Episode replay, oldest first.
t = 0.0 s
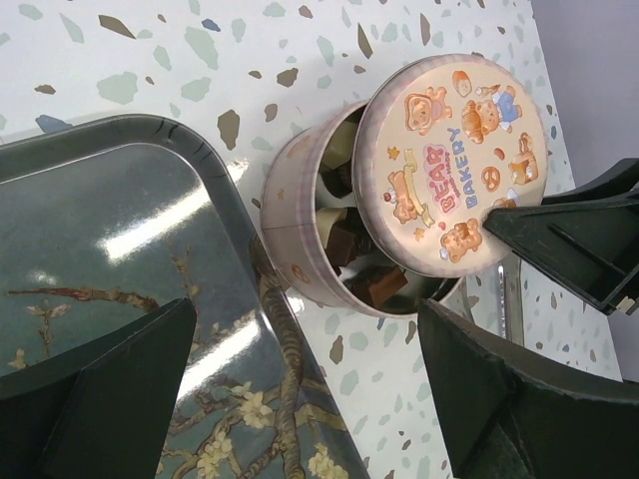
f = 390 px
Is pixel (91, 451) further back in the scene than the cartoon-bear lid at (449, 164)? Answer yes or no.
no
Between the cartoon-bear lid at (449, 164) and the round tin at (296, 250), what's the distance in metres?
about 0.102 metres
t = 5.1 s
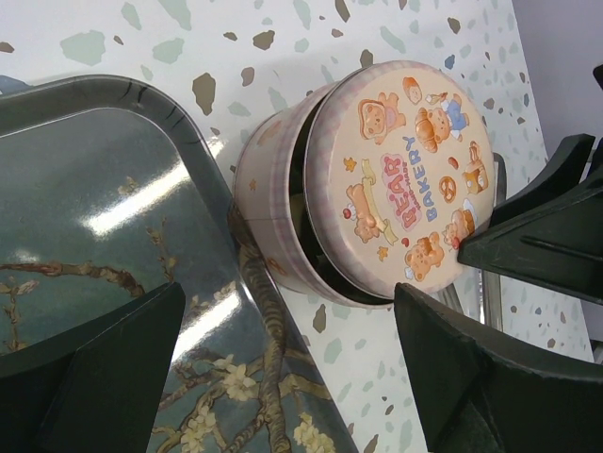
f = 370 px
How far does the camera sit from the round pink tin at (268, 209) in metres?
about 0.189 metres
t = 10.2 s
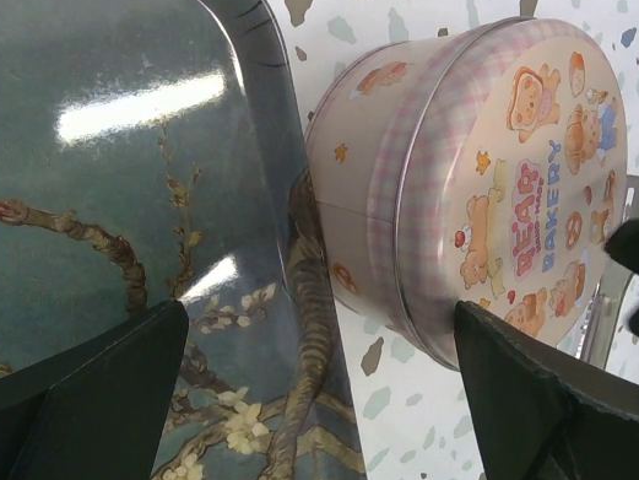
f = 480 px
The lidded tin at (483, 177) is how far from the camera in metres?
about 0.147 metres
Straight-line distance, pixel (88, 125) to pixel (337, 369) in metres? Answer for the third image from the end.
about 0.216 metres
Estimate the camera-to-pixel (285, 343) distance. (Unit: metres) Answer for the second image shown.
about 0.239 metres
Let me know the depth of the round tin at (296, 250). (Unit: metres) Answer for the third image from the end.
about 0.217 metres
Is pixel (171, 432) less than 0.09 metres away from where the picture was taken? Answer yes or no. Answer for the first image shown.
no
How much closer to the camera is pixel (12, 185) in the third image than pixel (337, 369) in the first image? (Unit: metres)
0.140 metres
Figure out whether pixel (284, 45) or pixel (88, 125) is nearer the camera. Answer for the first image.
pixel (88, 125)
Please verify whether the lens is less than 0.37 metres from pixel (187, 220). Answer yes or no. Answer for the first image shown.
yes
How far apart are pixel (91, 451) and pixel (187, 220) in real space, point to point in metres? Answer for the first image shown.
about 0.156 metres
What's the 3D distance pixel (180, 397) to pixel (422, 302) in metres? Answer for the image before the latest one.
about 0.156 metres
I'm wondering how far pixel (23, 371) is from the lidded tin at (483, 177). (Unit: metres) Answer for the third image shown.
about 0.129 metres
